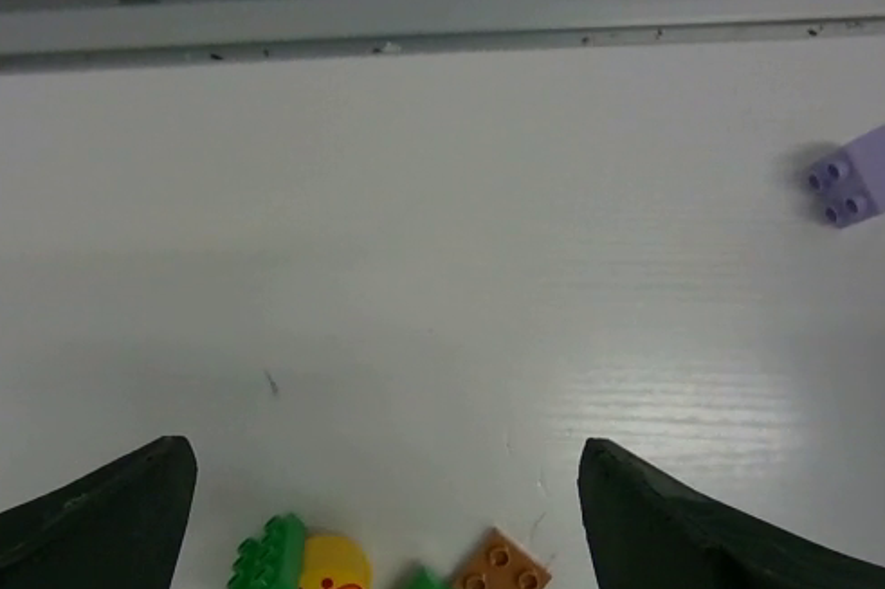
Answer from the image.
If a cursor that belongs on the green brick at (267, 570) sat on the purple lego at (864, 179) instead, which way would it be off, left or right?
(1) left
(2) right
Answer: (2)
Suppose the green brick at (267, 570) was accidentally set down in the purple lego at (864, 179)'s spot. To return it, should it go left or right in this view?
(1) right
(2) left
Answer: (2)
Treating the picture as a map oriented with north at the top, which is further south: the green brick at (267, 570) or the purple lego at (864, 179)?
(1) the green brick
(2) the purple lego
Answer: (1)
